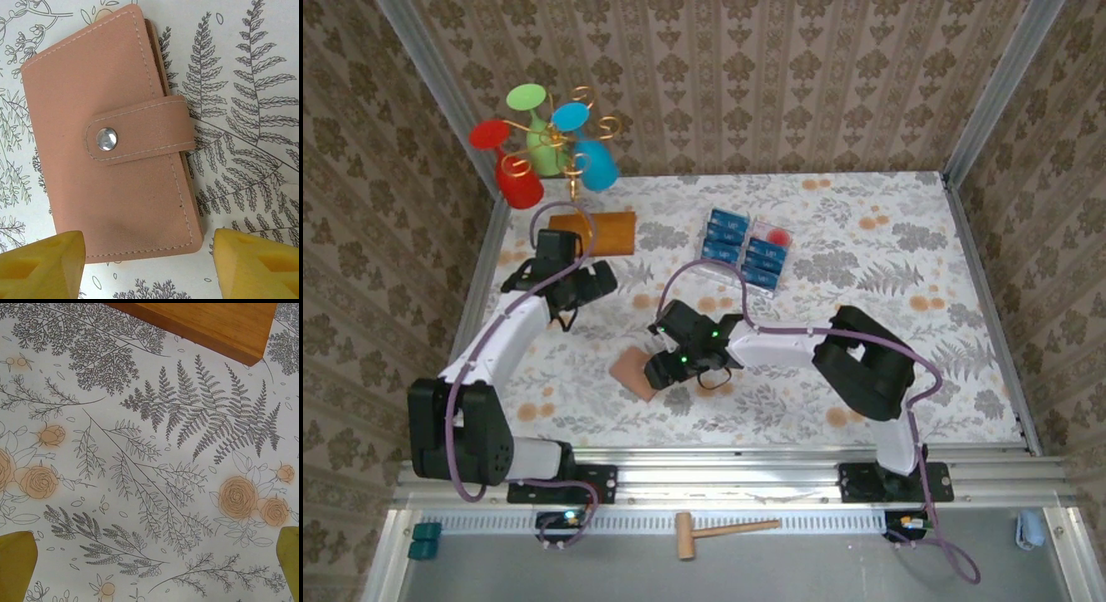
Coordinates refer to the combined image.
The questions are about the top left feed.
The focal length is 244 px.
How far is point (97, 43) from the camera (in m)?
0.108
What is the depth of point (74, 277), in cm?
8.2
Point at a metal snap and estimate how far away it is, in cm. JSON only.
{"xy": [108, 139], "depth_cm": 10.1}
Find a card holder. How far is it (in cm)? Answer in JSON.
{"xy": [114, 150], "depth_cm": 10.1}
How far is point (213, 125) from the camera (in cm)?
10.4
